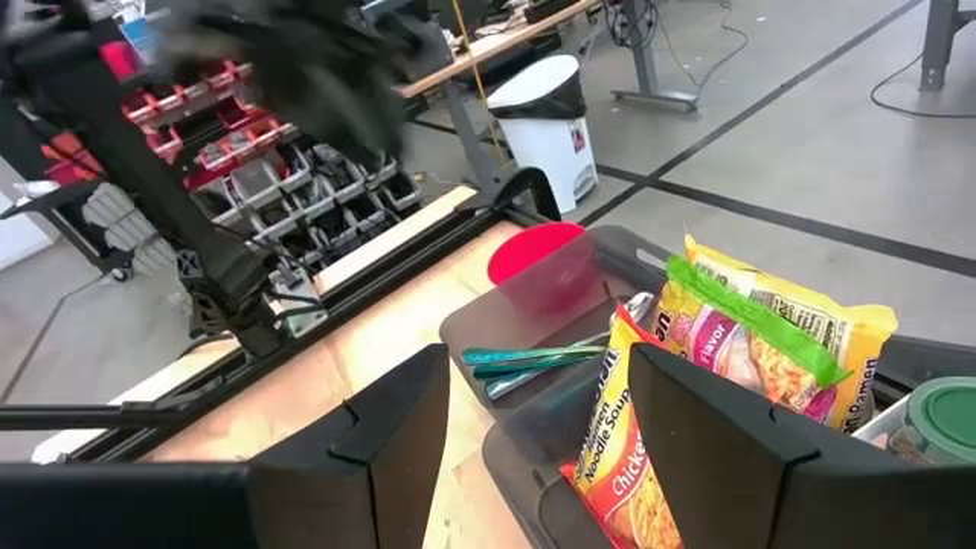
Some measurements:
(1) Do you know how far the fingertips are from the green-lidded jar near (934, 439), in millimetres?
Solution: Approximately 205 millimetres.
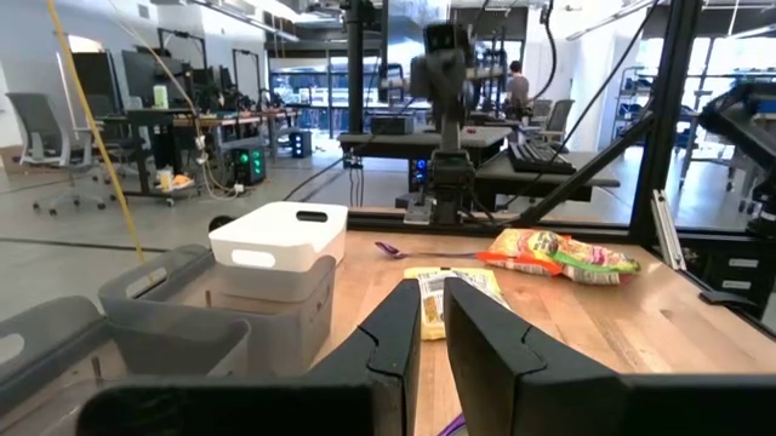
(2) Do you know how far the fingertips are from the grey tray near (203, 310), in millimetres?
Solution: Approximately 269 millimetres.
